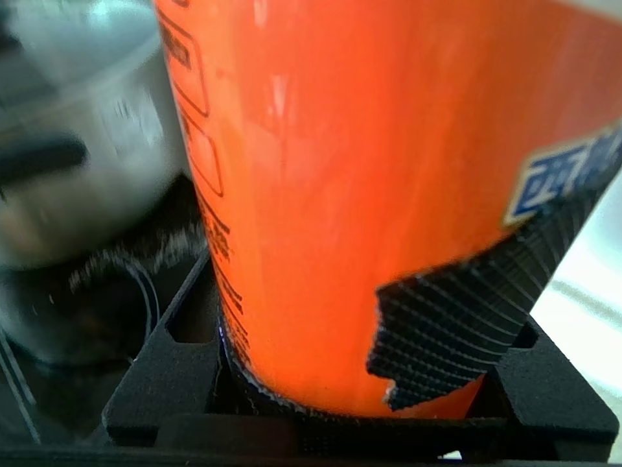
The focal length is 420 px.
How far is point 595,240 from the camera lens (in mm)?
212

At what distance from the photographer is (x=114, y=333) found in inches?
9.72

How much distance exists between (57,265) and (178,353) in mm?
258

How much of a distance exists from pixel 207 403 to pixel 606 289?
225mm

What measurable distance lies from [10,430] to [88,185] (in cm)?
13.9

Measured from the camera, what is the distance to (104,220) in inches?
10.87

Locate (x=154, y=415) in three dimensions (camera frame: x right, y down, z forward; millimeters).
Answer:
(-25, 29, 65)

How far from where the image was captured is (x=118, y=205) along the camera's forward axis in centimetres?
27.6

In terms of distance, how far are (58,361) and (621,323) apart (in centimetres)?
30.7

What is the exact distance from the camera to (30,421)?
213 mm

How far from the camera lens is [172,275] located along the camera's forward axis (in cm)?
27.5

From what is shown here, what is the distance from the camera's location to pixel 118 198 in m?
0.27

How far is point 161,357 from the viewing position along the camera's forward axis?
0.246 feet

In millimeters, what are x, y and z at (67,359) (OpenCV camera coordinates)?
(-141, 73, 237)

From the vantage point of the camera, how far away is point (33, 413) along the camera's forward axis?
216 mm

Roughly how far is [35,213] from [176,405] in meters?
0.23

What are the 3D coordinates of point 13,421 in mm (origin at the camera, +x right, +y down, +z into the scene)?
(-157, 99, 214)

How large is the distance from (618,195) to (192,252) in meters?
0.24
